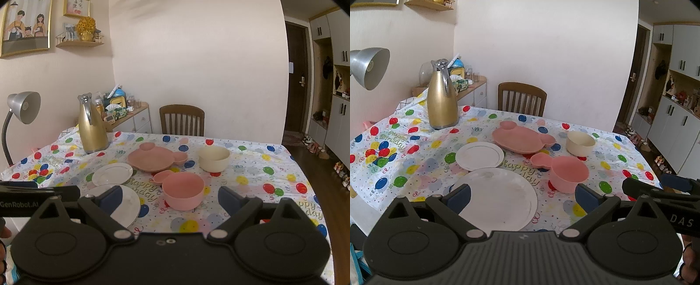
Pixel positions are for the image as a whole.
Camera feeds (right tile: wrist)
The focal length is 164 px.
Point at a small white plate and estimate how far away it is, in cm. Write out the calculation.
Location: (479, 156)
Endpoints: (455, 159), (503, 151)
Size in the image = √((503 − 455)² + (159 − 151)²) = 49 px
Actual size ≈ 16.0 cm
Depth = focal length × actual size / size in the image = 164 × 16.0 / 49 = 53.6 cm
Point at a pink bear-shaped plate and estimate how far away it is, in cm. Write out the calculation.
Location: (520, 138)
Endpoints: (494, 129), (543, 147)
Size in the image = √((543 − 494)² + (147 − 129)²) = 52 px
Actual size ≈ 19.9 cm
Depth = focal length × actual size / size in the image = 164 × 19.9 / 52 = 62.8 cm
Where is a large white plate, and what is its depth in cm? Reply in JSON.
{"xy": [499, 195], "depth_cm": 39.2}
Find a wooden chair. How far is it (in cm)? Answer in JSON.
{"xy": [522, 99], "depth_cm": 144.0}
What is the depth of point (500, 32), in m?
1.151
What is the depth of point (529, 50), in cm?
121.9
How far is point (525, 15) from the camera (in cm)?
105.0
